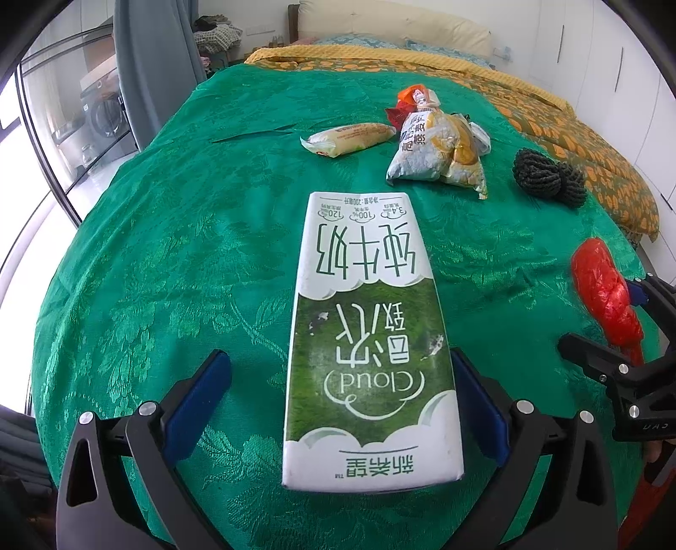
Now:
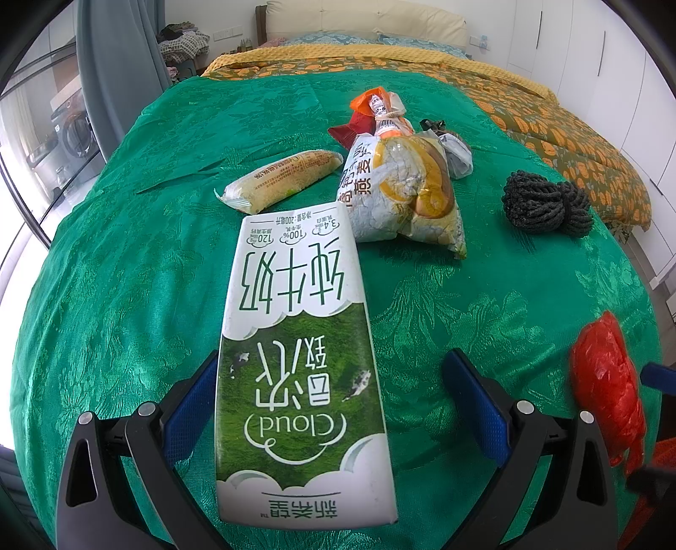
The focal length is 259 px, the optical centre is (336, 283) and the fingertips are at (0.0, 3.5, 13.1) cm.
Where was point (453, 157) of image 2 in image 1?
[476, 140]
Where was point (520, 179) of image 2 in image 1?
[524, 153]
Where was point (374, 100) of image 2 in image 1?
[416, 93]
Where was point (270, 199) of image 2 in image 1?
[346, 148]
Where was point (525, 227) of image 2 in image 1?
[529, 187]
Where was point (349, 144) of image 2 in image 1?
[400, 122]
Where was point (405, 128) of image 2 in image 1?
[442, 113]
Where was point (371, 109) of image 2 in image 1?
[414, 100]
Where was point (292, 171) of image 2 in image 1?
[360, 133]
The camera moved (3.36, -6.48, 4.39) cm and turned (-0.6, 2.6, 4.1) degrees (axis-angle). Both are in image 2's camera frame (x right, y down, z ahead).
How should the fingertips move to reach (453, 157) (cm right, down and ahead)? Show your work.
Match in image 1: (476, 140)
Lens distortion: too large to triangulate
Depth ≈ 18.4 cm
Right of the camera ≈ 9.8 cm
Down from the camera ≈ -10.6 cm
From the fingertips = (right, down, depth) − fingertips = (9.8, -10.6, 18.4) − (0.0, 3.5, 13.1) = (9.8, -14.1, 5.3) cm
Between the fingers? no
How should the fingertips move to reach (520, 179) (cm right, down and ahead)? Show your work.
Match in image 1: (524, 153)
Lens distortion: too large to triangulate
Depth ≈ 13.6 cm
Right of the camera ≈ 12.8 cm
Down from the camera ≈ -7.2 cm
From the fingertips = (right, down, depth) − fingertips = (12.8, -7.2, 13.6) − (0.0, 3.5, 13.1) = (12.8, -10.7, 0.5) cm
Between the fingers? no
